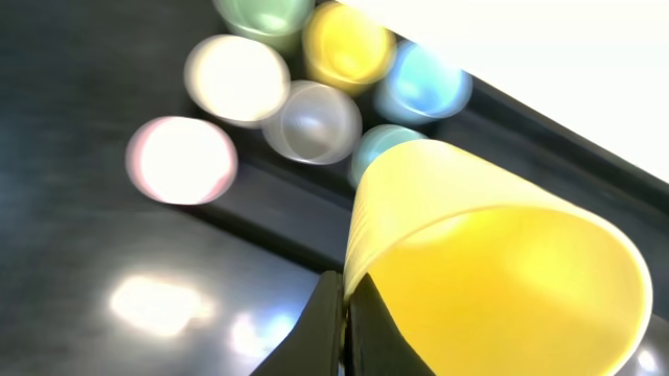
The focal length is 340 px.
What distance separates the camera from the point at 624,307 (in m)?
0.092

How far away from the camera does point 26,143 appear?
1.150ft

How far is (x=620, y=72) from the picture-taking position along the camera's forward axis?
12.21 inches

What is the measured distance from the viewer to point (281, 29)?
0.333m

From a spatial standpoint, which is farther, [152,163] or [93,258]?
[93,258]

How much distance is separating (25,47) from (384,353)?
1.577 ft

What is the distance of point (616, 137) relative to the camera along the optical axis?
38.3cm

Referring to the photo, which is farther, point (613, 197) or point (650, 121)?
point (613, 197)

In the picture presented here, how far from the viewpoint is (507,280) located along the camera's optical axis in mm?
128

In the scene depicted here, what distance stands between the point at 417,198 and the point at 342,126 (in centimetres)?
24.1

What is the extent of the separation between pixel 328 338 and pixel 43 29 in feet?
1.550

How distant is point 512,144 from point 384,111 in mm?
193

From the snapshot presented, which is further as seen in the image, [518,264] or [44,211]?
[44,211]

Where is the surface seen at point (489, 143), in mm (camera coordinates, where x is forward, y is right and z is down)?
(442, 213, -59)

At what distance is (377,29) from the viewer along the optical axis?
33.3cm

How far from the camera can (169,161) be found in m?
0.290

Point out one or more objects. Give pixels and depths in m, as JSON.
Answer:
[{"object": "yellow cup", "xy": [491, 274], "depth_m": 0.134}]

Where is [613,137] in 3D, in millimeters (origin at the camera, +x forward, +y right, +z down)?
(384, 328, -59)
